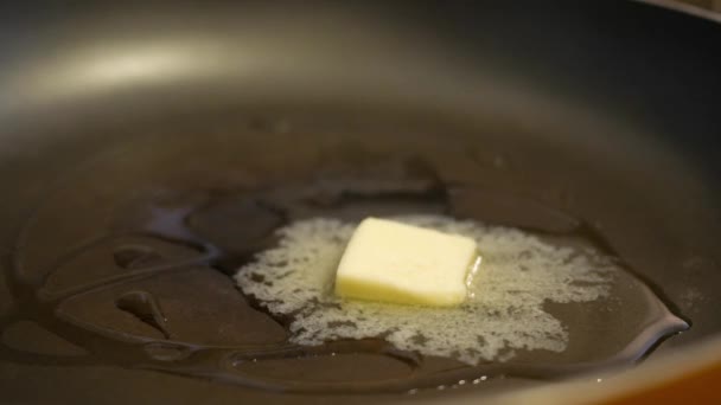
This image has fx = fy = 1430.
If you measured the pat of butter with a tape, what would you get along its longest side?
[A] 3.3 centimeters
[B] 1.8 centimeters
[A] 3.3 centimeters
